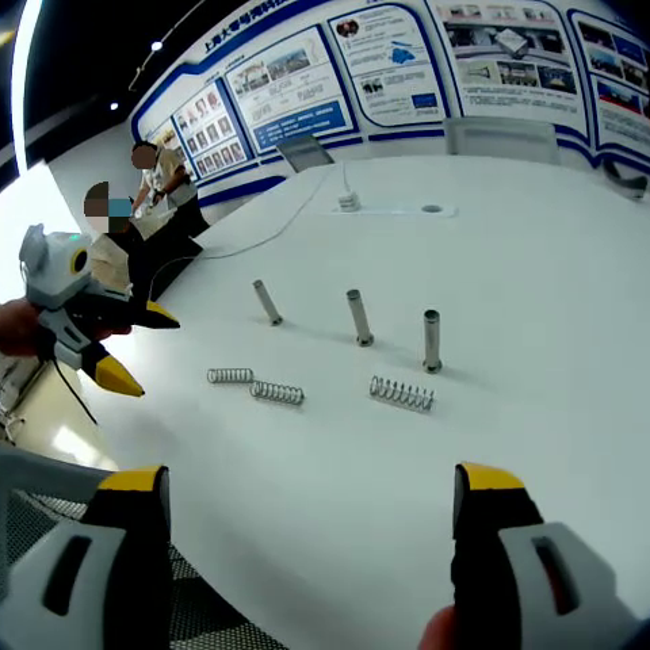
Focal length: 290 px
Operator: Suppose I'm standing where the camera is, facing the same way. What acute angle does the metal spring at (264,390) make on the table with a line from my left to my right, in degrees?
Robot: 21
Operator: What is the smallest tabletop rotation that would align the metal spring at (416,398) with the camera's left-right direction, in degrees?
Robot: 32
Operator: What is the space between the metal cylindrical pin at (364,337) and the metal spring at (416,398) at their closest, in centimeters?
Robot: 4.9
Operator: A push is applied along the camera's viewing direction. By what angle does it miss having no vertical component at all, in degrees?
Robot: 39
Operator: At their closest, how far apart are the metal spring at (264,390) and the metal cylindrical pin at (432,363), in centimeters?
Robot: 10.5
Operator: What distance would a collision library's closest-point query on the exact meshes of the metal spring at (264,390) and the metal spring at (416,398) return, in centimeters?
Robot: 5.7
